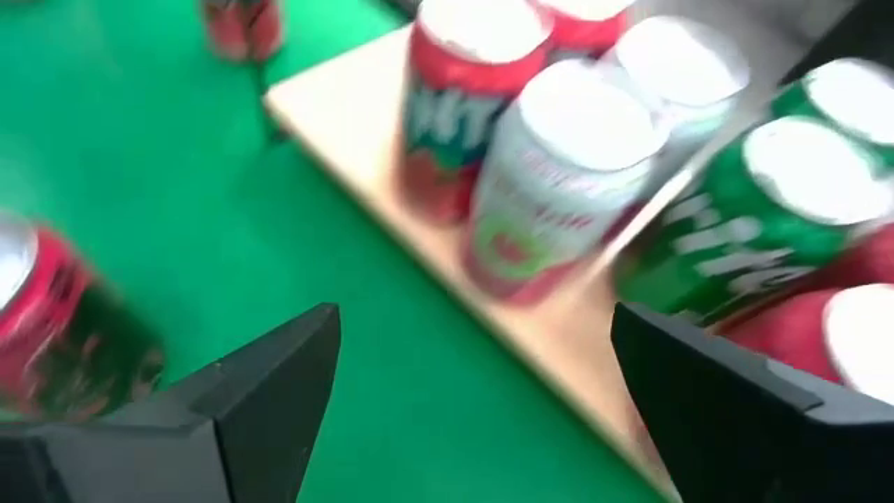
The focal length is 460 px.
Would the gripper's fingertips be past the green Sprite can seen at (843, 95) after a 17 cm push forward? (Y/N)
Y.
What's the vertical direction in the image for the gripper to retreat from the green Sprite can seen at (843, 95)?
Down.
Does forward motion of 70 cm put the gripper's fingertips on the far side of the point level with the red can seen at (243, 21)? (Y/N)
Y.
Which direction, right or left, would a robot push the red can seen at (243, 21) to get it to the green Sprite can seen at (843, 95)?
Right.
